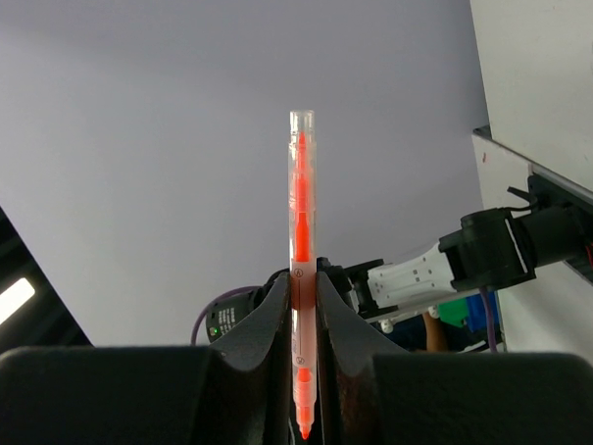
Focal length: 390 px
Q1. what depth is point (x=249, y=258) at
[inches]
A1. 31.4 in

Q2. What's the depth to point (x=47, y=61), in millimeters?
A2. 653 mm

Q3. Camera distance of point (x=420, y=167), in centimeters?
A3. 69.8 cm

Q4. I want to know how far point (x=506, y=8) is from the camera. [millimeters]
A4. 448 mm

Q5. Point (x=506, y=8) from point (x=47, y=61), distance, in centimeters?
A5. 69.8 cm

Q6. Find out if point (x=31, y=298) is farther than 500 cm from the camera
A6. no

